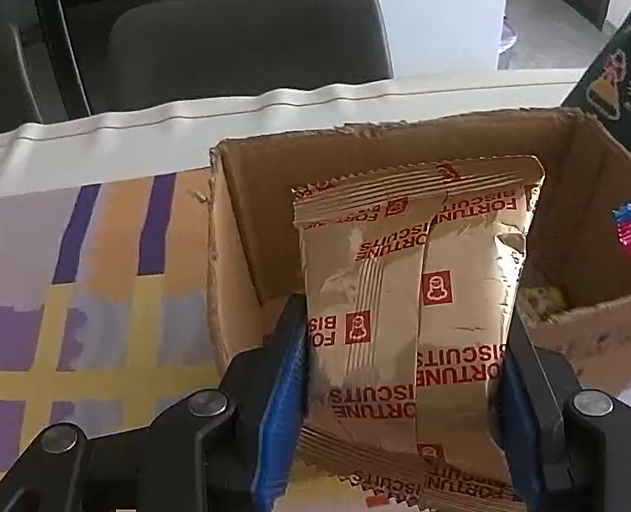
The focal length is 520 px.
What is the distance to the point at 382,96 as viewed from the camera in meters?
0.606

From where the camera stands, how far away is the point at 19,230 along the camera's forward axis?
480mm

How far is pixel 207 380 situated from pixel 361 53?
18.36 inches

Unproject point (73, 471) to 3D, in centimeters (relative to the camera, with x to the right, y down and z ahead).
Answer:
(-3.9, 3.5, 7.1)

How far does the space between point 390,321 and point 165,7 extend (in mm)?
630

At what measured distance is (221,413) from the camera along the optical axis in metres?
0.085

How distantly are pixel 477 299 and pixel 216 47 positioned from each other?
1.994ft

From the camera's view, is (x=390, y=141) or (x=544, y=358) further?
(x=390, y=141)

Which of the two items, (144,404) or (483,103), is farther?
(483,103)

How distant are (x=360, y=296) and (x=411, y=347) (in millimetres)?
16

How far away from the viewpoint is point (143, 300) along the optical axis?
41.2 centimetres

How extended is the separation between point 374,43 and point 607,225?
1.450 ft

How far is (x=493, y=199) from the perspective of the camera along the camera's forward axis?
10.7 centimetres

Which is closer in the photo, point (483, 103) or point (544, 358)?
point (544, 358)

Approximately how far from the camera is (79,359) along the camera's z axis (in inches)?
14.70

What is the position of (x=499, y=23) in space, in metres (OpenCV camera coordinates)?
(0.535, -0.684, 1.338)

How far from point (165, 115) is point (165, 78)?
0.206ft

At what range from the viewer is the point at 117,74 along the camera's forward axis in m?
0.616

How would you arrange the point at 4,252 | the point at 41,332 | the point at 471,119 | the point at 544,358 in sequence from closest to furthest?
1. the point at 544,358
2. the point at 471,119
3. the point at 41,332
4. the point at 4,252

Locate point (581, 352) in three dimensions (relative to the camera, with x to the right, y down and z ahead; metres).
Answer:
(0.122, 0.049, 0.217)

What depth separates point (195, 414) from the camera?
8.5 cm

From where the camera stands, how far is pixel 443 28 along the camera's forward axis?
1.345 m

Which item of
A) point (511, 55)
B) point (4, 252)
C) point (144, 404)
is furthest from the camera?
point (511, 55)
